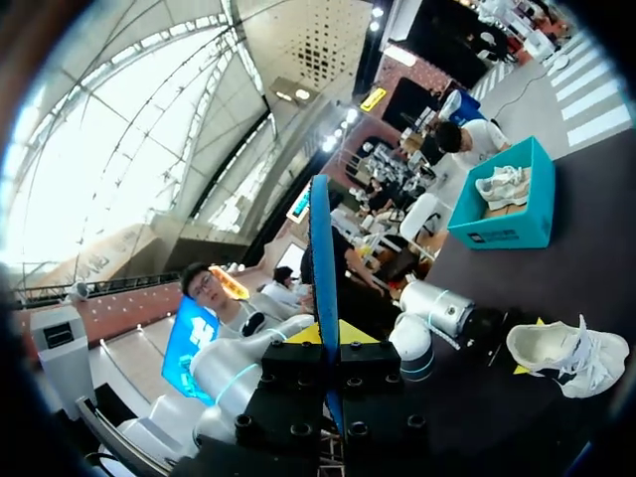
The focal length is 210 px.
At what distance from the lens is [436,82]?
4016 millimetres

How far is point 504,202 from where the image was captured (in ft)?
1.754

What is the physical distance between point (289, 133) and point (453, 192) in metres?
5.012

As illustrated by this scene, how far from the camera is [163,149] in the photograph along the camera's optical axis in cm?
289.1

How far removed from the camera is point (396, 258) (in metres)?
2.533

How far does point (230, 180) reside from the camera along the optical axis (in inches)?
208.15

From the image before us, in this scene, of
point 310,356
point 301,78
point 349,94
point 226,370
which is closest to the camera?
point 310,356

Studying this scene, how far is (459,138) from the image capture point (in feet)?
3.313

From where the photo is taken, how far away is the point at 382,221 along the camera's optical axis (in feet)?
12.402

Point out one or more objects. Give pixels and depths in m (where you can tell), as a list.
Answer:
- insole (322, 257): 0.087 m
- shoe (568, 355)

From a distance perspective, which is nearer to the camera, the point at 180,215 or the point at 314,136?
the point at 180,215

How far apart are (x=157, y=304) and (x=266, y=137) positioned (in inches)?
210.61

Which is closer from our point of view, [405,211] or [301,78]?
[405,211]

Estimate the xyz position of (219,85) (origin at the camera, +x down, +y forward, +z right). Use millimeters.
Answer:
(-3547, 3160, -2529)

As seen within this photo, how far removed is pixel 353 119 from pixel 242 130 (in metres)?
3.334

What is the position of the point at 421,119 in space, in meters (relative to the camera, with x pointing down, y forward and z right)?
(-3.466, 4.689, 2.494)

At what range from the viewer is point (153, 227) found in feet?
11.198

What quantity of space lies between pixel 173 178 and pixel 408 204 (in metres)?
4.977
